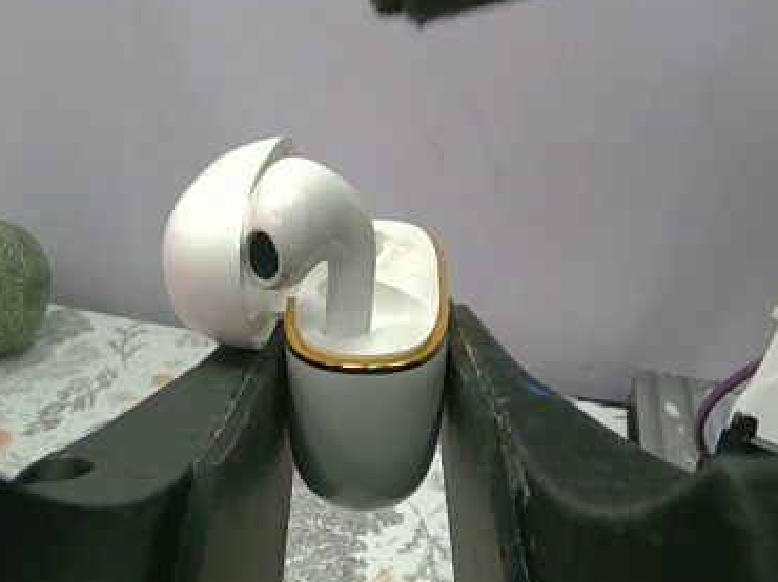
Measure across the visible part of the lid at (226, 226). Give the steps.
Actual size ~ 2.5 cm
Opposite edges: (218, 341), (232, 153)
Size in pixels = sqrt((232 - 218)**2 + (341 - 153)**2) = 189 px
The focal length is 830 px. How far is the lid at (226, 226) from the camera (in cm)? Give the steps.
Distance from the camera = focal length * actual size / size in pixels = 830 * 2.5 / 189 = 11.0 cm
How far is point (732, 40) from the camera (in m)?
0.637
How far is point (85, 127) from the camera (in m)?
0.802
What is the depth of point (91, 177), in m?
0.820
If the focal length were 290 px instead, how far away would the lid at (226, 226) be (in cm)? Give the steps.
Distance from the camera = focal length * actual size / size in pixels = 290 * 2.5 / 189 = 3.8 cm
